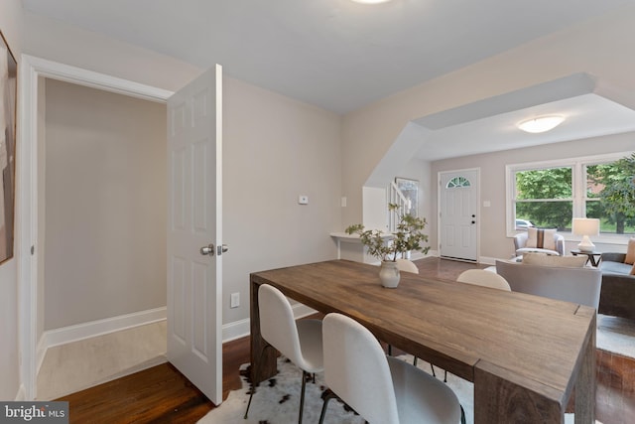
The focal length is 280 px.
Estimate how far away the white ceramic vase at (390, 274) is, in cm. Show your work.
Edges: (390, 260), (390, 288)
Actual size ≈ 15.2 cm
Apparent size = 288 − 260 = 28 px
Distance from the camera = focal length × actual size ÷ apparent size = 280 × 15.2 ÷ 28 = 152.0 cm
